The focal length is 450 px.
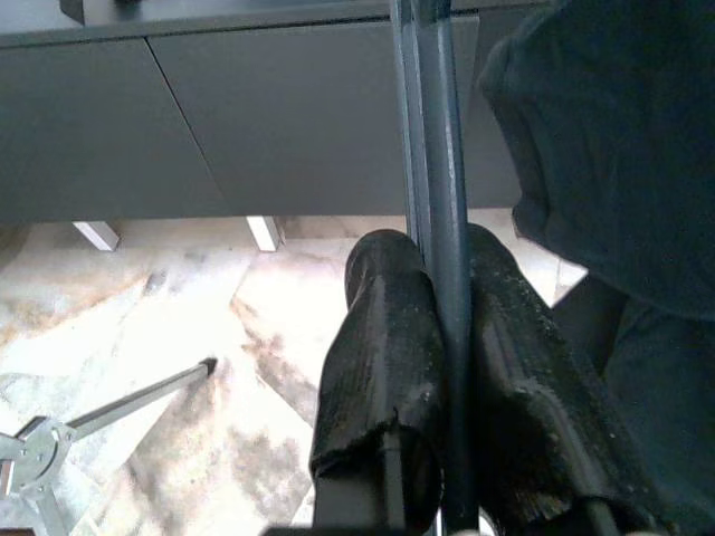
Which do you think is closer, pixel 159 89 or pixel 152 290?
pixel 159 89

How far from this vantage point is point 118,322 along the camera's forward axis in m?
0.96

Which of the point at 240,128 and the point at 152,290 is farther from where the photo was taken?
the point at 152,290

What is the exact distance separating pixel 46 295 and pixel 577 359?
4.008 ft

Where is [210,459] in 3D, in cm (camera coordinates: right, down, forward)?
(-25.9, 34.2, 78.5)

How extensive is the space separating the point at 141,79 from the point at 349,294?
0.61 m

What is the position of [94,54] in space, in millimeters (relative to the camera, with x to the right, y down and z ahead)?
(-326, -259, 552)

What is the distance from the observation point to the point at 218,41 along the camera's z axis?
1.718 ft

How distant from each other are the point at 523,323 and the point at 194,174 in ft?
2.40

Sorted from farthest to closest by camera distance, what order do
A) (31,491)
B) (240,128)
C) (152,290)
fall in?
(152,290) > (240,128) > (31,491)

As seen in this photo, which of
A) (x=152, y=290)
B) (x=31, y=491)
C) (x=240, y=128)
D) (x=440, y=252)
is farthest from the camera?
(x=152, y=290)

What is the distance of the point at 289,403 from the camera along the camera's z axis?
82.7 cm

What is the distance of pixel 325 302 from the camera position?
943mm

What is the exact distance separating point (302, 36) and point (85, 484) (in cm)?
81.1

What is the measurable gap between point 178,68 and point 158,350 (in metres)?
0.58

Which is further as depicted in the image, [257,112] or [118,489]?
[118,489]

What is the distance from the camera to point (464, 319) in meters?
0.07

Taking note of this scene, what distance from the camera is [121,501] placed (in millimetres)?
761

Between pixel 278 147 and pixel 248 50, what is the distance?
0.15 metres

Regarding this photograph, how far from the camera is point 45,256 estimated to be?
1092 mm

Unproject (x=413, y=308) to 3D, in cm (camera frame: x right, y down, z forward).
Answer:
(0.8, 0.6, 6.4)

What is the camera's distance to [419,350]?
0.189 feet

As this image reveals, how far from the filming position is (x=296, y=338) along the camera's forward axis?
2.958ft
